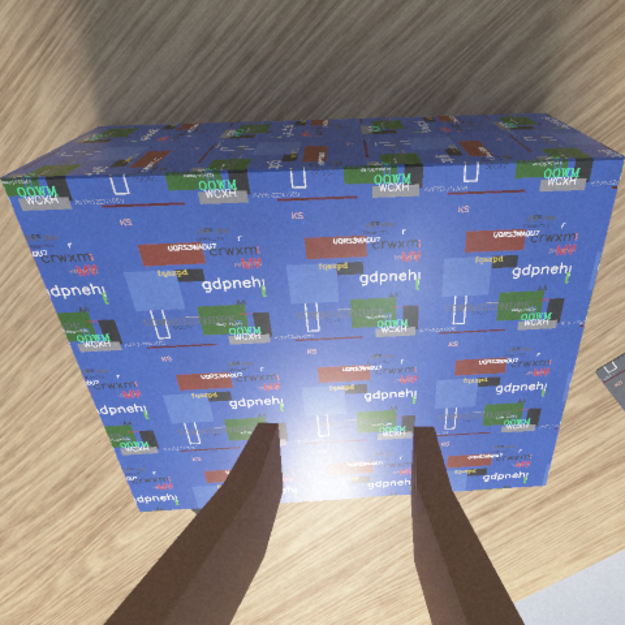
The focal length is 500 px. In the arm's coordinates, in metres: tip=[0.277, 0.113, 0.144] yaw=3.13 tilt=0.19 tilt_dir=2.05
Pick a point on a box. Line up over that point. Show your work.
Box: at (323, 293)
Spot straight below the gripper: (344, 321)
Gap right in the picture ≈ -0.007 m
Gap up in the picture ≈ 0.013 m
Picture right, in the arm's axes = (cos(yaw), sin(yaw)) = (cos(3.13), sin(3.13)) = (-1.000, 0.012)
Picture up, in the arm's axes = (-sin(yaw), cos(yaw)) = (-0.012, -1.000)
Move = gap right × picture right + gap up × picture up = -0.007 × (-1.000, 0.012) + 0.013 × (-0.012, -1.000) = (0.007, -0.013) m
Target = tip + move = (0.277, 0.113) + (0.007, -0.013) = (0.284, 0.100) m
Length of the move = √(0.007² + (-0.013)²) = 0.015 m
Lined up before moving (within 0.02 m)? 0.015 < 0.02, so yes
